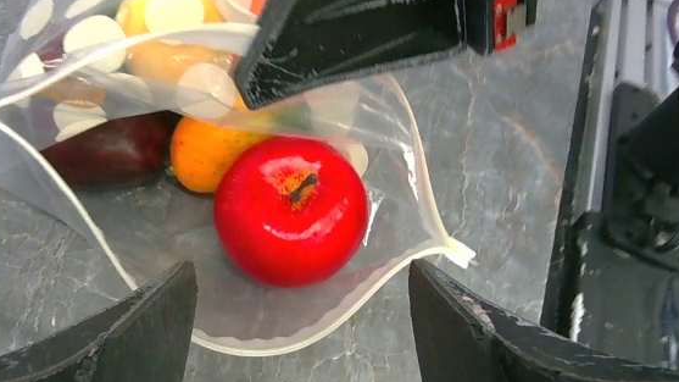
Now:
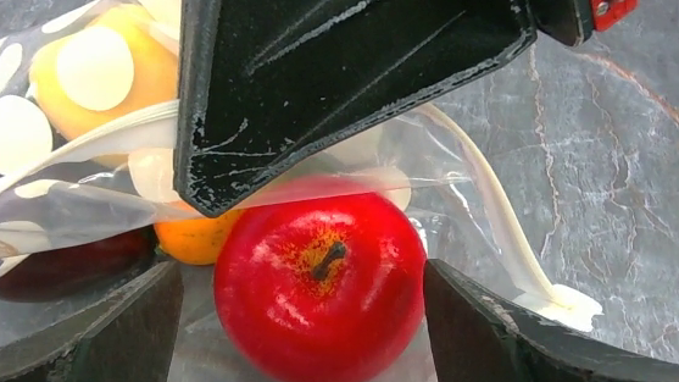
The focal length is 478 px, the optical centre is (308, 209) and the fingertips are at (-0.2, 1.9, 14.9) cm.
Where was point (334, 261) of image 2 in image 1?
[307, 187]
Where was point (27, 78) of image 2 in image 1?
[117, 7]
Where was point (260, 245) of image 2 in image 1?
[258, 167]
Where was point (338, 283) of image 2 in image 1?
[306, 204]
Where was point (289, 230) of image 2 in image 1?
[281, 161]
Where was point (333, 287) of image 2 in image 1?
[302, 206]
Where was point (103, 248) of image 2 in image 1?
[131, 153]
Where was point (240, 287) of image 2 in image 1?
[239, 192]
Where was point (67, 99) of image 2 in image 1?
[145, 26]
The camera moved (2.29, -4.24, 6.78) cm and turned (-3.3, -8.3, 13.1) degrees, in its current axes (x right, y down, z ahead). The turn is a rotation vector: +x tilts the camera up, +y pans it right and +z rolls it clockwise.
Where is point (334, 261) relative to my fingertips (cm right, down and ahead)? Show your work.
Match in image 1: (307, 187)
Lens distortion: small
Corrected for the turn = (307, 187) rotated by (3.3, 8.3, -13.1) degrees = (368, 152)
Shift in y = 152 - 261 = -109 px
Pixels from centre = 152 - 209 = -57 px
Depth = (focal length * move down - pixels from centre * move ahead) / shift = (478 * (-4.24) - (-57) * 6.78) / (-109) = (-2026.72 - (-386.46)) / (-109) = -1640.26 / (-109) = 15.0 cm
Right of the camera = (x - centre x) * depth / focal length = (334 - 308) * 15.0 / 478 = 0.8 cm
Down from the camera = (y - centre y) * depth / focal length = (261 - 209) * 15.0 / 478 = 1.6 cm
From the fingertips = (right, down, depth) - fingertips = (0.8, 1.6, 15.0) - (-0.2, 1.9, 14.9) = (1.0, -0.3, 0.1) cm
If I closed now, would that point be between the fingertips? yes
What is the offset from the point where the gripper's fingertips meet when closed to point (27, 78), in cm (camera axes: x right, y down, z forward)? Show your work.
Match in image 1: (117, 7)
Lens distortion: small
Corrected for the turn = (117, 7) rotated by (3.3, 8.3, -13.1) degrees = (148, 25)
Shift in x = 148 - 27 = 121 px
Pixels from centre = 148 - 308 = -160 px
Depth = (focal length * move right - pixels from centre * move ahead) / shift = (478 * 2.29 - (-160) * 6.78) / 121 = (1094.62 - (-1084.8)) / 121 = 2179.42 / 121 = 18.0 cm
Right of the camera: about -10.8 cm
Down from the camera: about -4.9 cm
From the fingertips = (right, down, depth) - fingertips = (-10.8, -4.9, 18.0) - (-0.2, 1.9, 14.9) = (-10.6, -6.8, 3.1) cm
If I closed now, would that point be between the fingertips? no
